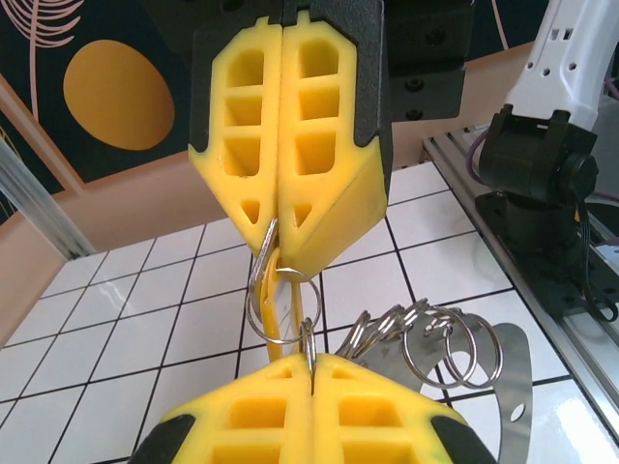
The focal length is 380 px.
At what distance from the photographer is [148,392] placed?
42.1 cm

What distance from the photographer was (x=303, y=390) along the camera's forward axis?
0.074 meters

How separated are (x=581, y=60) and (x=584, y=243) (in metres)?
0.158

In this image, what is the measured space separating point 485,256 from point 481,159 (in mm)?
122

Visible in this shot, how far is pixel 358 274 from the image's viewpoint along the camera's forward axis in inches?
18.39

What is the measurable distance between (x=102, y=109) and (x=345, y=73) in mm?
675

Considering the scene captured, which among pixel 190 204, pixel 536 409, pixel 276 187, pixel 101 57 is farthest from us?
pixel 190 204

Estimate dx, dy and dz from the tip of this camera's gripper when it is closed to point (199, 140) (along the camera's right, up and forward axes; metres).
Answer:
(-0.030, 0.059, 0.008)

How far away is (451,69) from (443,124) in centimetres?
58.3

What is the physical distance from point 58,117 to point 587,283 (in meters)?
0.782

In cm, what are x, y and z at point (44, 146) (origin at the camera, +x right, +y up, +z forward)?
(-47.0, 15.6, 67.5)

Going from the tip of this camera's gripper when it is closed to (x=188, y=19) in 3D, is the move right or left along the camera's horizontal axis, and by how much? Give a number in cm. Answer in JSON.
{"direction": "left", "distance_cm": 4.0}

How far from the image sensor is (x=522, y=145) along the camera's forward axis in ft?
1.080

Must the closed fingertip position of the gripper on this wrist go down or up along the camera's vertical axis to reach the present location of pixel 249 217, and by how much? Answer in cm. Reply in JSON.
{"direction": "up", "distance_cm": 3.9}

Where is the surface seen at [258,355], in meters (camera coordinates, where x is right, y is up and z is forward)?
(-0.053, -0.132, 0.416)

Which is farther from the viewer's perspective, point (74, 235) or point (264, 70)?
point (74, 235)

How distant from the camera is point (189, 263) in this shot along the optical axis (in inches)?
23.50

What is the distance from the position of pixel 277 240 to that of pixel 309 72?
0.150 feet

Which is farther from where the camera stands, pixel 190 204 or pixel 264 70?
pixel 190 204

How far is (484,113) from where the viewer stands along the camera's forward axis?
2.148 ft

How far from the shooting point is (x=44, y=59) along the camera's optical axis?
59.2 centimetres

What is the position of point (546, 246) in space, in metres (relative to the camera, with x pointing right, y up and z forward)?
(0.242, -0.013, 0.384)

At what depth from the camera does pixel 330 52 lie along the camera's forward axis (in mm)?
98

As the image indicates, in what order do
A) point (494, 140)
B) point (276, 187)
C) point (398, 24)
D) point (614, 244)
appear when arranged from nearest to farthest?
point (276, 187) < point (398, 24) < point (494, 140) < point (614, 244)

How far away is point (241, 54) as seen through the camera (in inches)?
4.01

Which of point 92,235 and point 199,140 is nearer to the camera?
point 199,140

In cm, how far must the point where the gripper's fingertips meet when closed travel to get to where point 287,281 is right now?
2.4
